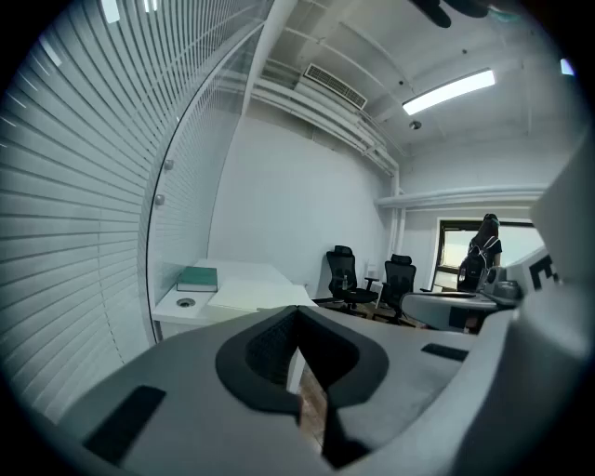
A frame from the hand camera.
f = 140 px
Q: I need the actual distance from the surface at (x=413, y=139) to the book at pixel (x=197, y=278), not the on-screen one. Reply in plain English.
A: The direct distance between the surface at (x=413, y=139) and the book at pixel (x=197, y=278) works out to 392cm.
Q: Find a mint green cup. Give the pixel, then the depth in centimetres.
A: I can't find the mint green cup in this picture.
